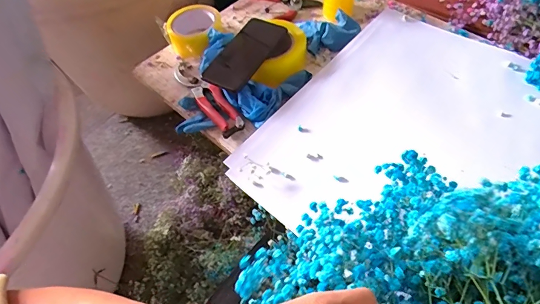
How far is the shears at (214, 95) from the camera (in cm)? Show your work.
Opposite edges: (180, 61), (237, 131)
True size across the view ~ 15.3 cm
Apparent size = sqrt((237 - 180)**2 + (131 - 61)**2) = 90 px
Focal length ~ 370 px
Distance from the camera = focal length * true size / apparent size = 370 * 15.3 / 90 = 62.9 cm
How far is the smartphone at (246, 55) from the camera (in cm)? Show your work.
Opposite edges: (217, 86), (278, 25)
True size across the view ~ 14.2 cm
Apparent size = sqrt((278 - 217)**2 + (86 - 25)**2) = 86 px
Distance from the camera = focal length * true size / apparent size = 370 * 14.2 / 86 = 61.1 cm
